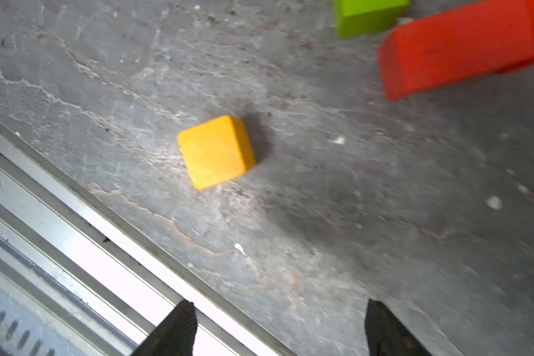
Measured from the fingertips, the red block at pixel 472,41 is 136 mm away.
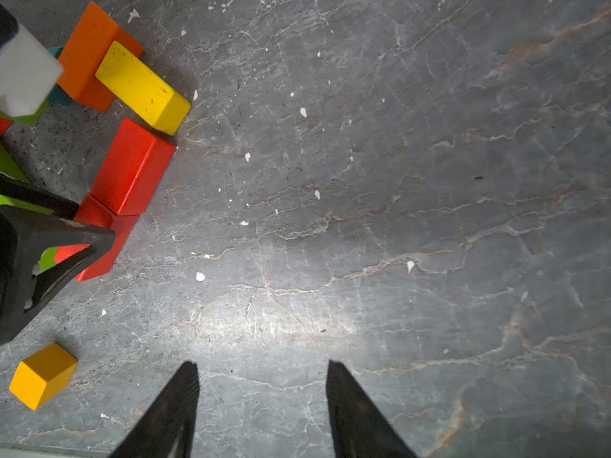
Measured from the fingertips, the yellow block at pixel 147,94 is 180 mm away.
